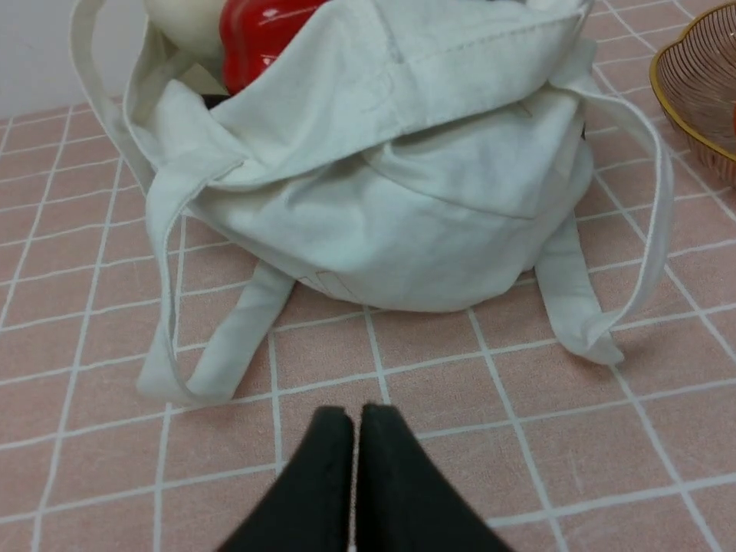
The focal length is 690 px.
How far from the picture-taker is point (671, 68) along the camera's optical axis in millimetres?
418

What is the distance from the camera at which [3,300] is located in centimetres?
36.1

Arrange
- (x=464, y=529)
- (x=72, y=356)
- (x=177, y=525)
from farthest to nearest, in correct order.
(x=72, y=356) → (x=177, y=525) → (x=464, y=529)

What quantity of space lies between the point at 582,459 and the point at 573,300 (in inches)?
3.19

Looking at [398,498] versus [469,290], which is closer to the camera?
[398,498]

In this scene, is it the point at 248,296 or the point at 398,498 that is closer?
the point at 398,498

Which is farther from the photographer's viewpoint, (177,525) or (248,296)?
(248,296)

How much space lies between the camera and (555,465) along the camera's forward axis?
26.4cm

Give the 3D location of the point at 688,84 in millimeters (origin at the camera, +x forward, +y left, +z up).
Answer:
(421, -189, 113)

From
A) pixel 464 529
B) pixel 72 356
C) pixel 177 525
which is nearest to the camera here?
pixel 464 529

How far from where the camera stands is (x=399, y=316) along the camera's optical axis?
1.079 feet

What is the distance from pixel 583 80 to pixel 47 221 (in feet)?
1.023

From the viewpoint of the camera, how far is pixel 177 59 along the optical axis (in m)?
0.322

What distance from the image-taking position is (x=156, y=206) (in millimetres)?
239

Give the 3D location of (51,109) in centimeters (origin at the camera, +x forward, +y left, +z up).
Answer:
(52.9, 24.4, 12.9)

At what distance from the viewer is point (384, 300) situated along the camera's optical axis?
11.24 inches

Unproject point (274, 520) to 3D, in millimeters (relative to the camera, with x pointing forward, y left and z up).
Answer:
(79, 11, -28)

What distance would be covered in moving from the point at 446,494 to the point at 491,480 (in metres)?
0.185

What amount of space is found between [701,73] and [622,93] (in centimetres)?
4.9

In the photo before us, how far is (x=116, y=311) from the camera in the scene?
1.135 feet

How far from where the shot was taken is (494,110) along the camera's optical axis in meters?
0.260

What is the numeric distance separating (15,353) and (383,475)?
294 millimetres
